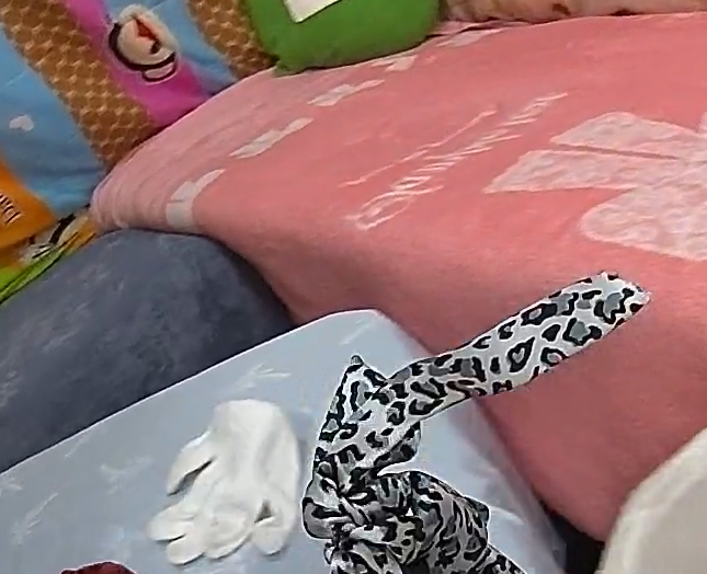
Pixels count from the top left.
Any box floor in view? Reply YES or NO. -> NO
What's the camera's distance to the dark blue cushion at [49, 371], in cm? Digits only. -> 73.5
